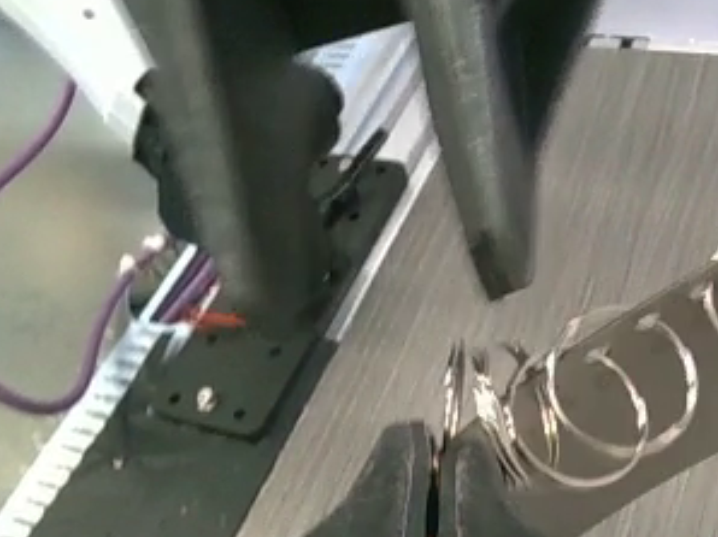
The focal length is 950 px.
**Report the depth value at the spot at [218, 66].
(A) 14.3 cm
(B) 6.6 cm**
(A)

**Which sits in front relative to the camera, the spot at [222, 83] or the spot at [338, 256]?
(A) the spot at [338, 256]
(B) the spot at [222, 83]**
(B)

**Distance from camera: which is greater, the spot at [668, 155] or the spot at [673, 10]?
(A) the spot at [668, 155]
(B) the spot at [673, 10]**
(B)

**Is the gap between the camera and the spot at [177, 528] smaller than 90 cm?
(A) No
(B) Yes**
(B)

**depth from camera for the spot at [39, 90]
(A) 74.7 cm
(B) 28.5 cm
(C) 46.2 cm**
(A)

